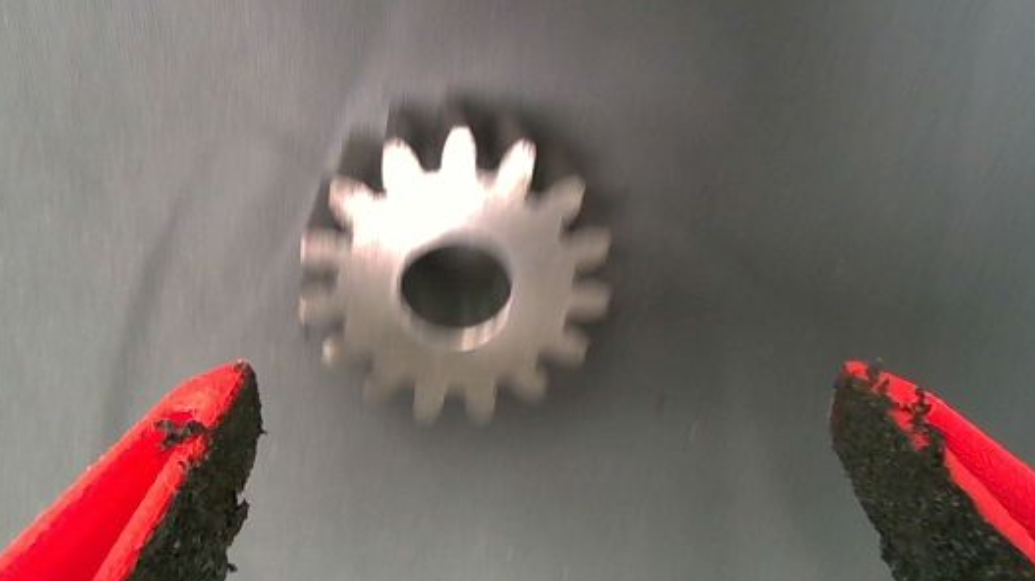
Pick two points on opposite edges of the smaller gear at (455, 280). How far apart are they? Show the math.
Actual size ≈ 3.8 cm
Opposite edges: (455, 128), (455, 393)
Size in the image = 393 - 128 = 265 px
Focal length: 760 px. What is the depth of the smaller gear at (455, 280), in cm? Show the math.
Distance from the camera = focal length * actual size / size in the image = 760 * 3.8 / 265 = 10.9 cm
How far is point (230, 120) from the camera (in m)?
0.117
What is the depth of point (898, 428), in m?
0.082
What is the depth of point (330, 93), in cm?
11.6
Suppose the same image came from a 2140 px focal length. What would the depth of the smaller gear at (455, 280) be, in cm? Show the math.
Distance from the camera = focal length * actual size / size in the image = 2140 * 3.8 / 265 = 30.7 cm
